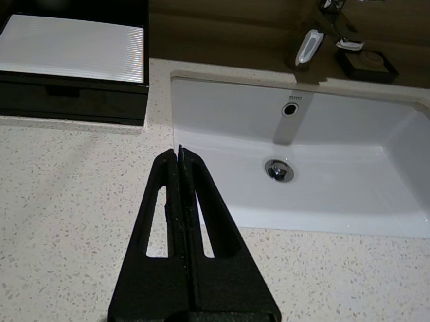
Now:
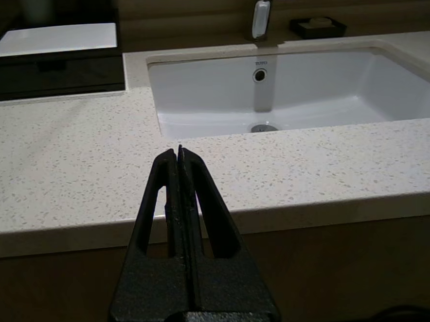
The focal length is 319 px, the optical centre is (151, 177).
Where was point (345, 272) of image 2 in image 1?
out of view
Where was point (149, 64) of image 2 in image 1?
[172, 77]
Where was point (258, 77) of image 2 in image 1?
[287, 111]
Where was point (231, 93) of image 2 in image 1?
[254, 121]
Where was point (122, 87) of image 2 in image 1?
[140, 123]
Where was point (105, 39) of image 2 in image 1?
[129, 63]
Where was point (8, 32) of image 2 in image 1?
[12, 16]
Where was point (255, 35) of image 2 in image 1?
[297, 63]
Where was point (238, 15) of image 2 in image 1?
[283, 31]
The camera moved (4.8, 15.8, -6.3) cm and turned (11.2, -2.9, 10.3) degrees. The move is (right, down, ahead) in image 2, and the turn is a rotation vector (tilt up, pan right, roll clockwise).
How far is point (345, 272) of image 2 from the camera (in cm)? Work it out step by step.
Match in image 1: out of view, so can't triangulate
Depth ≈ 42.2 cm
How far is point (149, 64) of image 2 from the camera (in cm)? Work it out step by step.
Match in image 1: (172, 77)
Lens distortion: small
With the camera's turn undone = (172, 77) rotated by (-11.2, 2.9, -10.3) degrees = (175, 138)
Disparity in y = 138 - 64 = 74 px
Pixels from centre = 138 - 177 = -39 px
Depth = (focal length · move down - pixels from centre · move ahead) / disparity = (319 · 15.8 - (-39) · (-6.3)) / 74 = (5040.2 - 245.7) / 74 = 4794.5 / 74 = 64.8 cm
